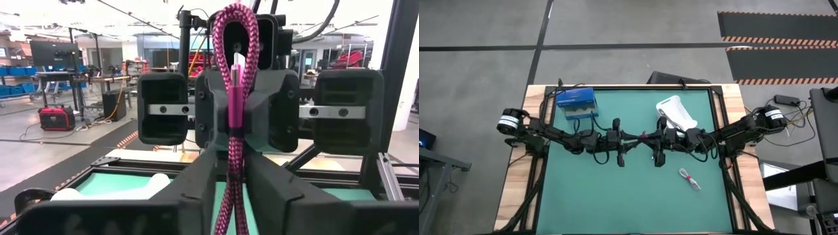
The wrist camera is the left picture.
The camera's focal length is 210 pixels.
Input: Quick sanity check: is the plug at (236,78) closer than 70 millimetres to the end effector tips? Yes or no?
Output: Yes.
